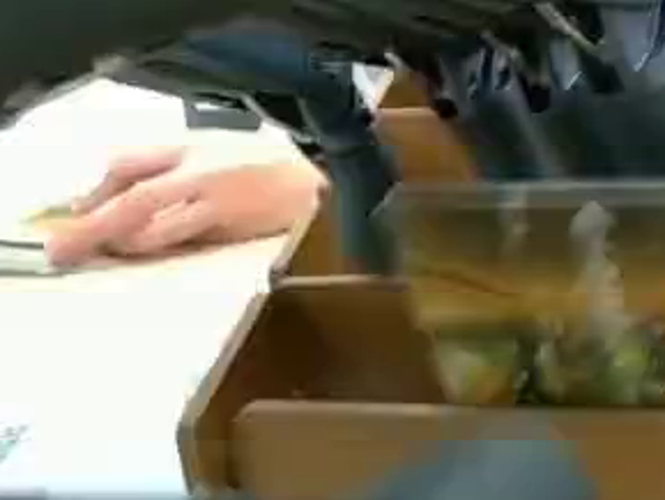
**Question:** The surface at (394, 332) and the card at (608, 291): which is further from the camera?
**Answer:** Of the surface at (394, 332) and the card at (608, 291), the more remote from the camera is the surface at (394, 332).

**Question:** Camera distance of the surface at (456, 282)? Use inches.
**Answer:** From the lens, the surface at (456, 282) is about 5.2 inches away.

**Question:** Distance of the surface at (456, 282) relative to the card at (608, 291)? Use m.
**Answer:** The surface at (456, 282) lies at a distance from the card at (608, 291) of about 0.021 metres.

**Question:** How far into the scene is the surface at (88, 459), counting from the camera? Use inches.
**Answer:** The surface at (88, 459) lies at roughly 9.6 inches from the camera.

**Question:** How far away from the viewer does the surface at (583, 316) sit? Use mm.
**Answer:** The surface at (583, 316) sits 128 millimetres from the camera.

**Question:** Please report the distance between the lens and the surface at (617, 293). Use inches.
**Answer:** From the viewpoint of this photo, the surface at (617, 293) is 4.9 inches away.

